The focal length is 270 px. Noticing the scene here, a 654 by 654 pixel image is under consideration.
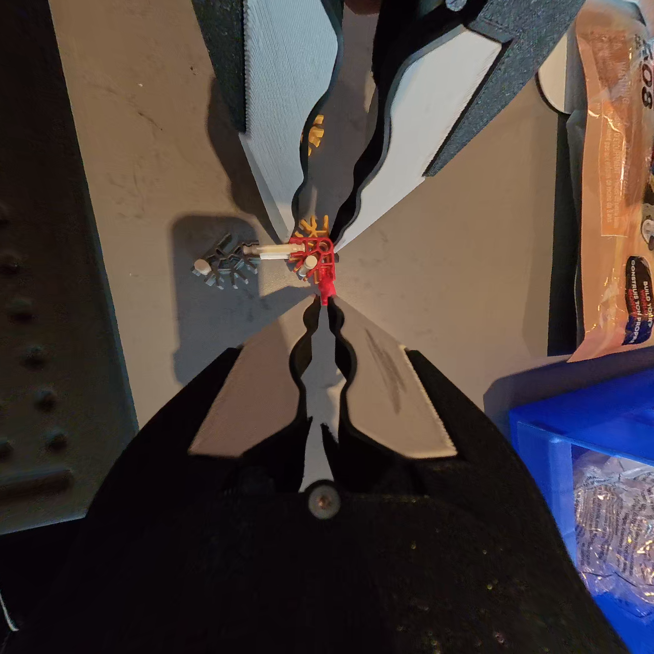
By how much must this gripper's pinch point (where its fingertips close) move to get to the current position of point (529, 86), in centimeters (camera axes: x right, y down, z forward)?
(14.7, -16.0, 4.7)

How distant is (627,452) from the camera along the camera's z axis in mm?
140

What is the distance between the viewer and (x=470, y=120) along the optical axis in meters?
0.092

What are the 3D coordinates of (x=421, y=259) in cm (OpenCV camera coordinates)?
(6.7, -4.8, 19.4)

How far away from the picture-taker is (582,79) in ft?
0.666

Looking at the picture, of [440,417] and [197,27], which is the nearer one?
[440,417]

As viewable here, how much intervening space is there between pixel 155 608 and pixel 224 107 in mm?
208

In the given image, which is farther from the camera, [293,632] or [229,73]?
[229,73]

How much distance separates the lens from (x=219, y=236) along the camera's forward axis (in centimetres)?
16.4

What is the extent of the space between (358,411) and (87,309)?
0.495 feet

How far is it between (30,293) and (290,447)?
0.151 meters

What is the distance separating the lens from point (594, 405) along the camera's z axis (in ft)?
0.649

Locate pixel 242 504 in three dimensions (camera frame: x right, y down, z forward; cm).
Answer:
(-1.6, 3.3, 5.1)

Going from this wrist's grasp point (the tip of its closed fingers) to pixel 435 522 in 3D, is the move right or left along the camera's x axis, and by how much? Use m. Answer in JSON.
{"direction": "right", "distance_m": 0.019}

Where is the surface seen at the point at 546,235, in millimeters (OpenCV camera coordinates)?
(171, -71, 214)

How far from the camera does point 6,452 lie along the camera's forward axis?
133mm

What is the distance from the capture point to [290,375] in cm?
8.5

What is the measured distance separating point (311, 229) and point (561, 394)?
24.2 centimetres

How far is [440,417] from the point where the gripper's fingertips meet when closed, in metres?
0.094

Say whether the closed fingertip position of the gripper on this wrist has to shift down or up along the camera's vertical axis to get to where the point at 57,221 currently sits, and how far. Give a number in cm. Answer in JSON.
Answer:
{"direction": "up", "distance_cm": 3.6}

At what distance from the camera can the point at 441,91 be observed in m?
0.084

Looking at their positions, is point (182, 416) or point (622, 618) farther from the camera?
point (622, 618)

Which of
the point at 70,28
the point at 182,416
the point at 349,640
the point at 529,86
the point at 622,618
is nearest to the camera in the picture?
the point at 349,640

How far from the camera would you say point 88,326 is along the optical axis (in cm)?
14.1

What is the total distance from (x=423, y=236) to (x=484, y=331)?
8.8 cm

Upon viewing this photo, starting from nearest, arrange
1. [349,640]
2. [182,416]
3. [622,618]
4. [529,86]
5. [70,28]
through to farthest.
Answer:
[349,640], [182,416], [70,28], [529,86], [622,618]
